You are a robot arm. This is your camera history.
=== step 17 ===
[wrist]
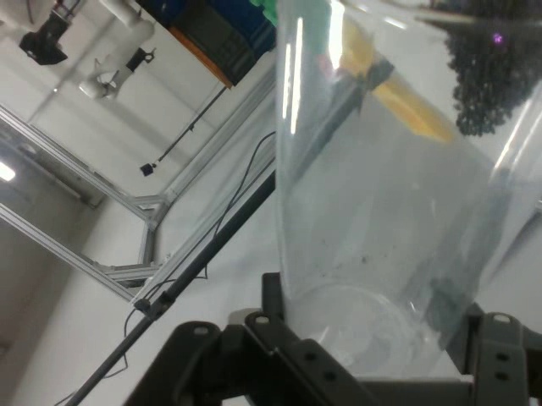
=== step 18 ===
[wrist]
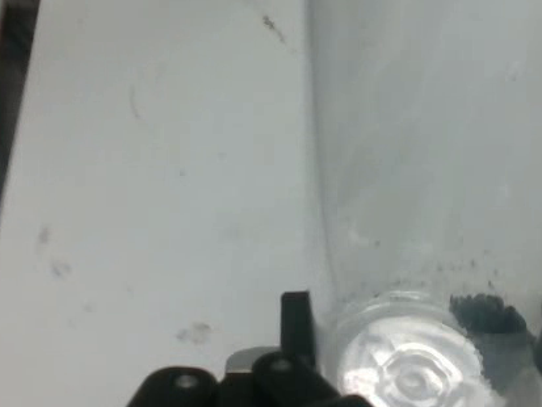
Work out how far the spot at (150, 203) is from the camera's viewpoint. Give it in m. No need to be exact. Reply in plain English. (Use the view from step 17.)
About 2.5 m from the camera.

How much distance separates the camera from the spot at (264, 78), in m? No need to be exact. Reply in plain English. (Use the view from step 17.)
Around 2.7 m.

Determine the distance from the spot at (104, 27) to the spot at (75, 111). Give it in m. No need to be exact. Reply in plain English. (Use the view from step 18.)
Approximately 0.1 m.

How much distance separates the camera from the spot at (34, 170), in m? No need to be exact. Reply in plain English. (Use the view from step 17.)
Close to 3.2 m.

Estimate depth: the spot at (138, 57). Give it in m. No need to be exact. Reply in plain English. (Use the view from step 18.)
About 0.6 m from the camera.

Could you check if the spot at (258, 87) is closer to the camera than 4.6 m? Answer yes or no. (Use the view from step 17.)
Yes.

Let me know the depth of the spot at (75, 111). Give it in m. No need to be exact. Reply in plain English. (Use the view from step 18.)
0.6 m, roughly.

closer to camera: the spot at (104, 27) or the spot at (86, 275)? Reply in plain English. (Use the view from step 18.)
The closer one is the spot at (86, 275).

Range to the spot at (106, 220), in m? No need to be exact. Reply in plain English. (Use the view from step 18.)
About 0.5 m.

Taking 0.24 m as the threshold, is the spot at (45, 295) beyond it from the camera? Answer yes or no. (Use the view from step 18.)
Yes.

